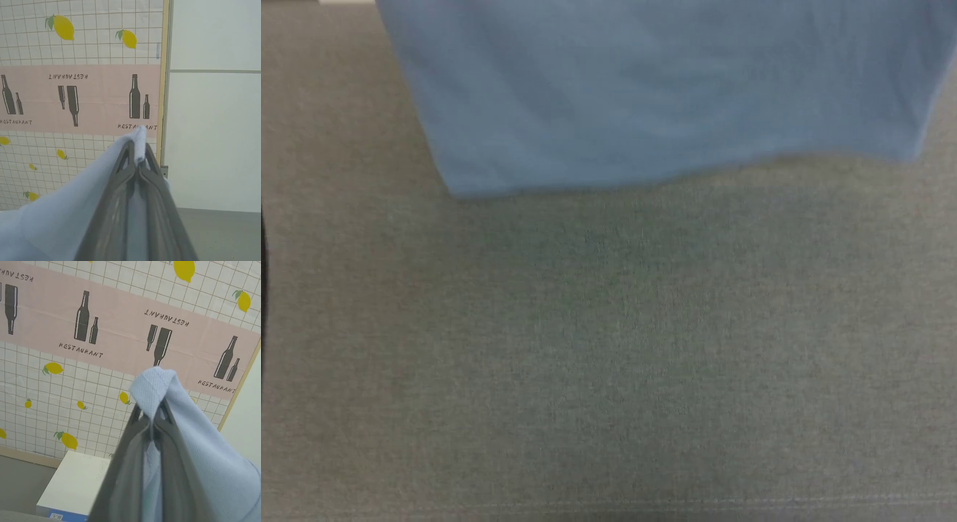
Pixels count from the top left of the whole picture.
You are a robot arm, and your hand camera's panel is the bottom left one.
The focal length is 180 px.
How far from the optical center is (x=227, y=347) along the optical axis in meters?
0.686

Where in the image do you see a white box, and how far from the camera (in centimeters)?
(77, 484), 78.3 centimeters

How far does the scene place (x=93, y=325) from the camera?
68.7 centimetres

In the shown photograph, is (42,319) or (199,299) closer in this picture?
(199,299)

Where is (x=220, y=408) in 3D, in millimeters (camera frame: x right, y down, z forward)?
(420, 79, 792)

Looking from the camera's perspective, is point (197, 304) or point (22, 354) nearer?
point (197, 304)

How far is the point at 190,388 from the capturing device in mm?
761

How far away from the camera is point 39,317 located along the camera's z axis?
0.689 meters

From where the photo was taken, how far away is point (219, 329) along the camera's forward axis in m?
0.662

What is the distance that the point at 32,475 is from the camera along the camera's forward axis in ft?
3.041

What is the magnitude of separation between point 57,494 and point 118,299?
795mm

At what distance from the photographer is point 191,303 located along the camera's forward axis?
2.079 ft

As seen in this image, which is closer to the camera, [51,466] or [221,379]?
[221,379]

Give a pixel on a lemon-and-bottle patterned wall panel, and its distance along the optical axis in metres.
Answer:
(58, 350), 0.736 metres

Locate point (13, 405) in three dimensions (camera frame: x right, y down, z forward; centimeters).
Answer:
(-53.8, 6.2, 85.5)

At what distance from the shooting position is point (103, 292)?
63.9 centimetres

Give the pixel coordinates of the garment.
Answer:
[203,457]

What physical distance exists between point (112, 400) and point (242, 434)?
2.752 ft

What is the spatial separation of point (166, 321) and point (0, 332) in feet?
2.161

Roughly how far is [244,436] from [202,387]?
56.6cm
